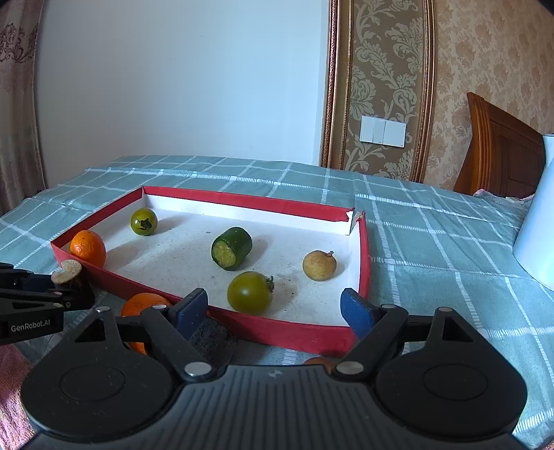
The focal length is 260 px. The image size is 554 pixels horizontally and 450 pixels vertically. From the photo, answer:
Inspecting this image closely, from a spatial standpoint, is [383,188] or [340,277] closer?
[340,277]

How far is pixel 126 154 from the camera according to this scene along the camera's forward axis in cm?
84.6

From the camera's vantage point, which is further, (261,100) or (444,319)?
(261,100)

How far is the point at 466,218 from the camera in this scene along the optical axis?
0.40 meters

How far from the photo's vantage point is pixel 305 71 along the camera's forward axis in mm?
744

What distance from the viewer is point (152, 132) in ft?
2.69

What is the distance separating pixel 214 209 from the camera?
0.34 meters

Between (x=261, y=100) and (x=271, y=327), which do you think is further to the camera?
(x=261, y=100)

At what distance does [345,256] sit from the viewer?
0.27 metres

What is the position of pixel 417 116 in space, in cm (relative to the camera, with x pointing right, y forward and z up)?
(49.6, 74.2, 39.8)

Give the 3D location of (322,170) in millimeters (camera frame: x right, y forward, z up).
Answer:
(110, 578, 139)

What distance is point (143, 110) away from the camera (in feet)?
2.55

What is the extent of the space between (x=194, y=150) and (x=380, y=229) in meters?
0.73

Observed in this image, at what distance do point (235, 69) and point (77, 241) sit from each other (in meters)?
0.76

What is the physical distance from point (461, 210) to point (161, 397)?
1.871 ft

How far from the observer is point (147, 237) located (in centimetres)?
28.5

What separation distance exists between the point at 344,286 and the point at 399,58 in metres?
0.83

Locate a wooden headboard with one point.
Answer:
(499, 149)
